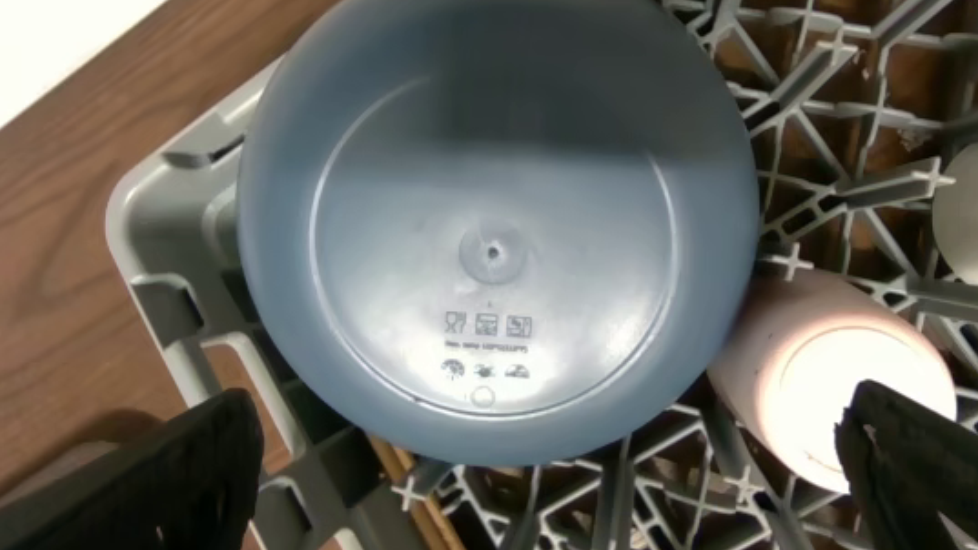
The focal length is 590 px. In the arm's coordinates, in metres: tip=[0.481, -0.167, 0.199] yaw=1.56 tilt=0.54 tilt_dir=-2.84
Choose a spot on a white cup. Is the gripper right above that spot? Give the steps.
White cup: pixel (820, 341)
Going straight down, the gripper lands at: (597, 351)
Gap right in the picture ≈ 0.068 m
Gap up in the picture ≈ 0.006 m
Picture right, in the arm's axes = (cos(yaw), sin(yaw)) = (cos(1.56), sin(1.56)) = (0.011, 1.000)
Picture up, in the arm's axes = (-sin(yaw), cos(yaw)) = (-1.000, 0.011)
Move = gap right * picture right + gap up * picture up = 0.068 * (0.011, 1.000) + 0.006 * (-1.000, 0.011) = (-0.005, 0.068) m
Target = tip + move = (0.481, -0.167) + (-0.005, 0.068) = (0.476, -0.099) m
Length of the move = sqrt((-0.005)^2 + 0.068^2) = 0.068 m
Lined up (within 0.02 m)? 0.068 >= 0.02, so no
